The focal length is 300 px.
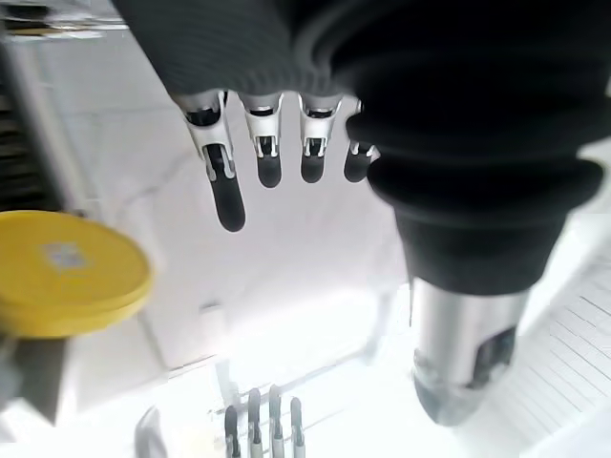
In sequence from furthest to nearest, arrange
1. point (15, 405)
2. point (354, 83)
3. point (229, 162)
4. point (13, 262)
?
1. point (13, 262)
2. point (15, 405)
3. point (229, 162)
4. point (354, 83)

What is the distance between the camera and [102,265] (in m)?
0.349

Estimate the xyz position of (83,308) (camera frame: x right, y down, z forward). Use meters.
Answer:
(-0.216, 0.061, 0.285)

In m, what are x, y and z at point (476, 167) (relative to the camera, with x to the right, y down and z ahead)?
(0.029, -0.013, 0.052)

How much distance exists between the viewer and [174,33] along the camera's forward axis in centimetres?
6.0

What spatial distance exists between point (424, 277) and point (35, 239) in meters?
0.422

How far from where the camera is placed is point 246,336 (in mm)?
1091

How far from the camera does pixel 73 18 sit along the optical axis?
0.354 m

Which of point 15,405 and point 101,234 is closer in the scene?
point 15,405

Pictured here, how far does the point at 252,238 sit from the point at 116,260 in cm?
48.9

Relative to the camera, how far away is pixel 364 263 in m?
1.142

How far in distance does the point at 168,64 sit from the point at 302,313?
1131mm

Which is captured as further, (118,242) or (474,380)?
(118,242)

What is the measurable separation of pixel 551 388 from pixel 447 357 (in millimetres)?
3014

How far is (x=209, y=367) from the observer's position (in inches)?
42.81

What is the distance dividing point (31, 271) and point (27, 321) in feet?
0.194

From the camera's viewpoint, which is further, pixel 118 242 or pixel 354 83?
pixel 118 242

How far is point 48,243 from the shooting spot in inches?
13.19

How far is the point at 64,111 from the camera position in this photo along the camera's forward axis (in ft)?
1.675

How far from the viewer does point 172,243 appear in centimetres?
74.8

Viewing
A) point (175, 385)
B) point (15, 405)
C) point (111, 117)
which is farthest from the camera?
point (175, 385)

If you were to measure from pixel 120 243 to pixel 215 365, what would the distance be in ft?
2.753

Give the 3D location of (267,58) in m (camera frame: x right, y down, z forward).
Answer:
(-0.009, -0.039, 0.062)
